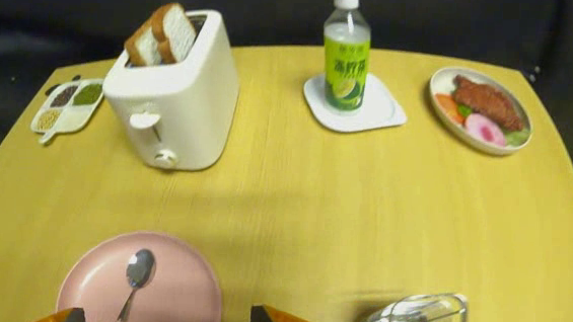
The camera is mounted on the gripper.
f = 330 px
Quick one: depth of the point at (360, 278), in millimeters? ~346 mm.
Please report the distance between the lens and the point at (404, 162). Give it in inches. ~17.9 in.
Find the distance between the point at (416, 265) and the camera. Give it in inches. ~13.9 in.
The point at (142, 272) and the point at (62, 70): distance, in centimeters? ~73.6 cm.
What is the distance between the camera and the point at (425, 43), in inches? ~28.0 in.
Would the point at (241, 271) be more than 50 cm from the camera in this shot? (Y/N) N.
